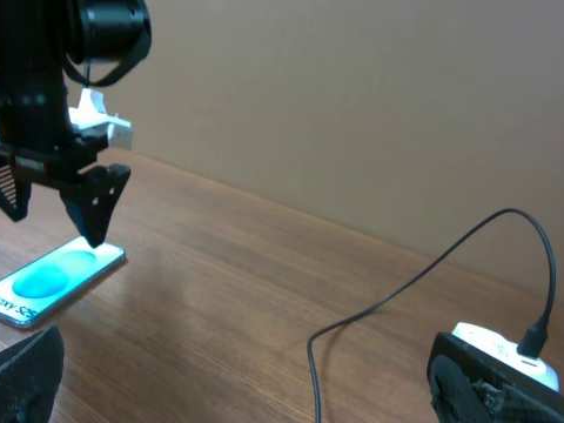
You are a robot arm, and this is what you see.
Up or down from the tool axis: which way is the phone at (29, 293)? The gripper should go down.
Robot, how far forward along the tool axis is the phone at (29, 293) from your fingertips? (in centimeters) 21.9 centimeters ahead.
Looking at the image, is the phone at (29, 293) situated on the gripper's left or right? The answer is left.
